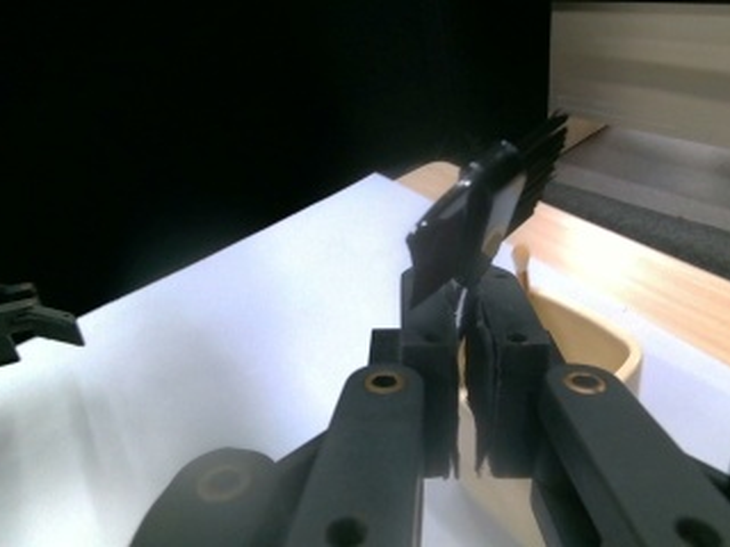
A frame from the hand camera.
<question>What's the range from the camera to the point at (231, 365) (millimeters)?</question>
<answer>443 mm</answer>
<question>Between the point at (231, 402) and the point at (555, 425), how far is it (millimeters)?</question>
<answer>376 mm</answer>
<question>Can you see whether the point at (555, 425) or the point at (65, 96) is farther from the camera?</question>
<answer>The point at (65, 96)</answer>
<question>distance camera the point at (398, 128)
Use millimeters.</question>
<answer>1207 mm</answer>
